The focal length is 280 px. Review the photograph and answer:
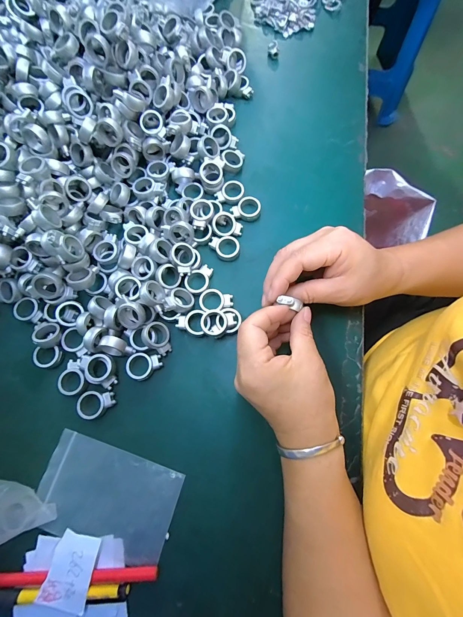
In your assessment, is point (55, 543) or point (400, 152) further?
point (400, 152)

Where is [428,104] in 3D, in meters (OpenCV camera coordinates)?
(0.847, -0.874, 1.198)

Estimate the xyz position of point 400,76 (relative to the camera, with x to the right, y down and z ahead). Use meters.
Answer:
(0.618, -0.850, 1.025)

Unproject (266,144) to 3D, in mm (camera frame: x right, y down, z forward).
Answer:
(43, -205, 348)

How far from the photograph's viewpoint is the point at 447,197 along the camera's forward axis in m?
1.10

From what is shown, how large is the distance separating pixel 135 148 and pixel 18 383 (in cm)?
28.0

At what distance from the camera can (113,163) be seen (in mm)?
321

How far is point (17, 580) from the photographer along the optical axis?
0.763 ft

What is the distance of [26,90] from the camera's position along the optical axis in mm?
301

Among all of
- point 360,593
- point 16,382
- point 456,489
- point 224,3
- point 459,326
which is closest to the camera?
point 456,489

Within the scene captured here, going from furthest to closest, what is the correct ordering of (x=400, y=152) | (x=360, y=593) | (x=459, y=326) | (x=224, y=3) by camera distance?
(x=400, y=152)
(x=224, y=3)
(x=459, y=326)
(x=360, y=593)

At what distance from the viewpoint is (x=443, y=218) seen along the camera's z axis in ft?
3.52

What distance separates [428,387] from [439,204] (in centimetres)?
121.3

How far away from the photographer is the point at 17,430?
0.881 ft

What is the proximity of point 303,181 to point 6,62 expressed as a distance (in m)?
0.35

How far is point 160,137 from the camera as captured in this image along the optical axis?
317mm

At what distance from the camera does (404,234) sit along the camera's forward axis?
0.63 m

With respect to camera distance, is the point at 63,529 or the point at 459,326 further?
the point at 63,529

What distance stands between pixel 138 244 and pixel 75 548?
0.909ft

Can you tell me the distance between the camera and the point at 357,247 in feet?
0.74

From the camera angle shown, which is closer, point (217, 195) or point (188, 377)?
point (188, 377)

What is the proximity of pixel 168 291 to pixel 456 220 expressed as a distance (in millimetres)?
1250

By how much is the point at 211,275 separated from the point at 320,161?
0.20 metres
